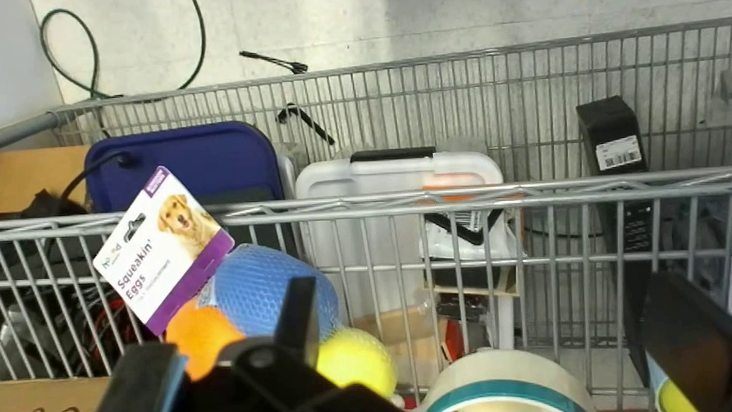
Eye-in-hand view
In camera coordinates, the yellow toy at (358,363) has a depth of 38 centimetres.
A straight line from the surface at (672,162) to the yellow toy at (358,363) would be 72 centimetres long.
The actual distance between the surface at (464,82) and the surface at (695,164) is close to 37 centimetres.
In terms of distance to the camera, between the surface at (530,12) and the surface at (161,235) the larger belongs to the surface at (530,12).
